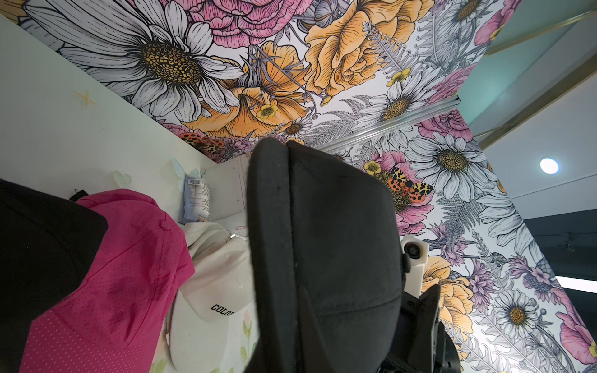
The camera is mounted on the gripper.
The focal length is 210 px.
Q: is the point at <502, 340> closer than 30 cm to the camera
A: No
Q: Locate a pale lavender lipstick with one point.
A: Pale lavender lipstick not found
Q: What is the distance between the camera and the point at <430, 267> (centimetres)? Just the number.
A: 72.9
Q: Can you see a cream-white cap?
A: Yes
